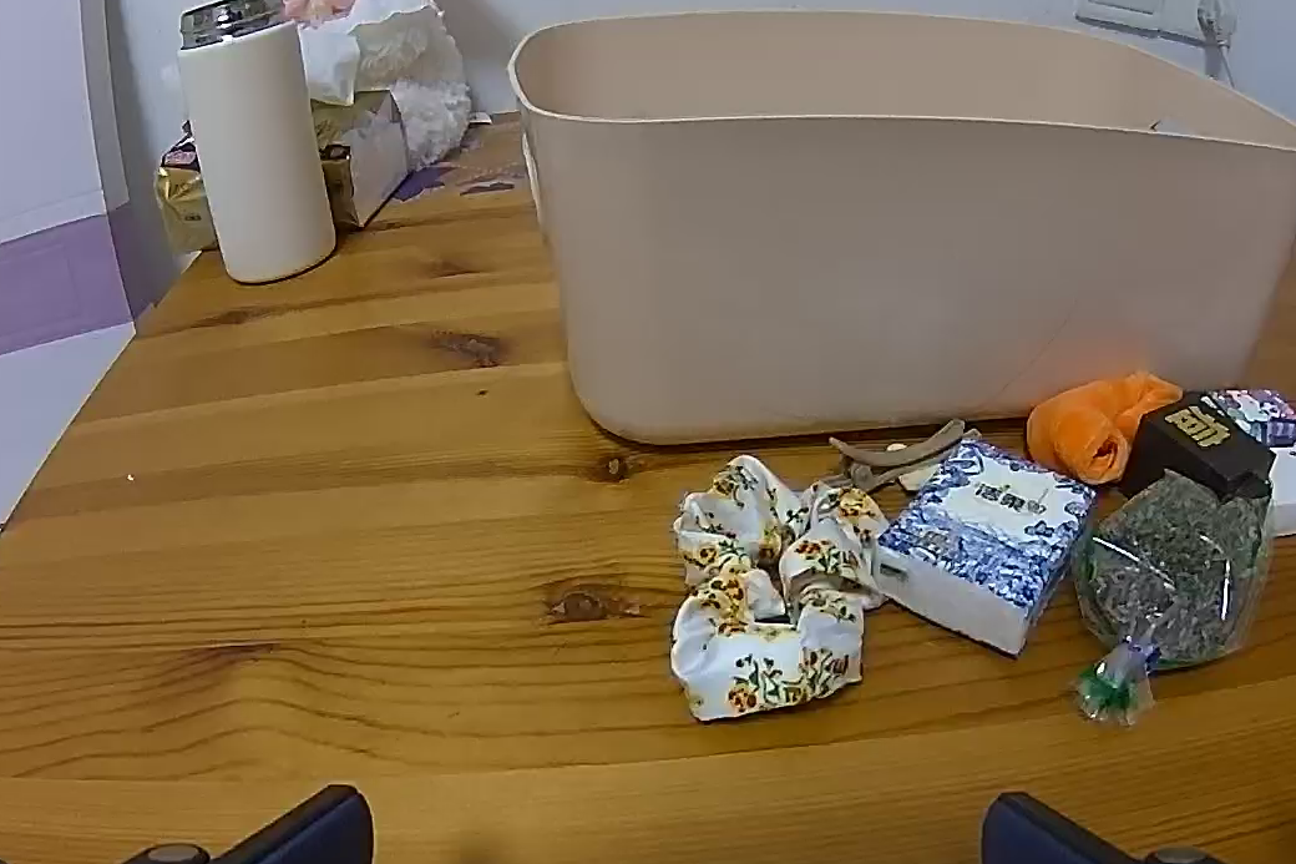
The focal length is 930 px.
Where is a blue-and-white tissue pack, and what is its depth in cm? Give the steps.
Position in the image: (992, 541)
Edge pixels: (905, 508), (1062, 579)
Apparent size = sqrt((1062 - 905)^2 + (579 - 508)^2) = 172 px
Actual size ≈ 4.8 cm
Distance from the camera = focal length * actual size / apparent size = 930 * 4.8 / 172 = 26.0 cm
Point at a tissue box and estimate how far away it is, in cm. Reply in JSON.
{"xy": [363, 155], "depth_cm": 48.1}
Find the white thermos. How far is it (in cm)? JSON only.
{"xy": [257, 142], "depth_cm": 39.3}
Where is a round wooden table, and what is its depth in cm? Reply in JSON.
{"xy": [307, 560], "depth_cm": 27.9}
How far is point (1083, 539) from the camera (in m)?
0.26
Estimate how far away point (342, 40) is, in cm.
46.2
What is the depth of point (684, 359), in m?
0.28
